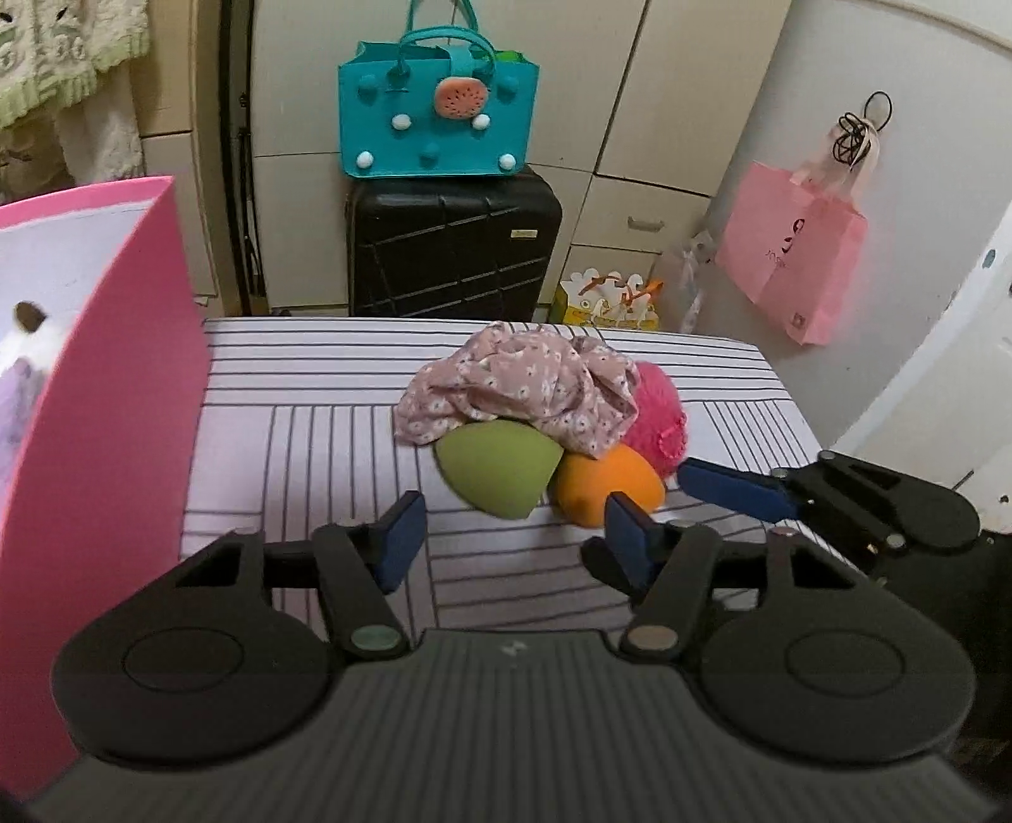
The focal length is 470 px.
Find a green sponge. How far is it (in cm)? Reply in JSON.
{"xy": [498, 469], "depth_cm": 18.6}
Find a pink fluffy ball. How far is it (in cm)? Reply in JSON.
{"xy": [657, 412], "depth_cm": 21.6}
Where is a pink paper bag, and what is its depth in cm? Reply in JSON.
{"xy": [797, 253], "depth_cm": 70.8}
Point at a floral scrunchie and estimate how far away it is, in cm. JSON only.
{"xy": [517, 386], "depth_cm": 17.1}
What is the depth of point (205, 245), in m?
0.905
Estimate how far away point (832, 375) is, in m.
0.710
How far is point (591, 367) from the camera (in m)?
0.186
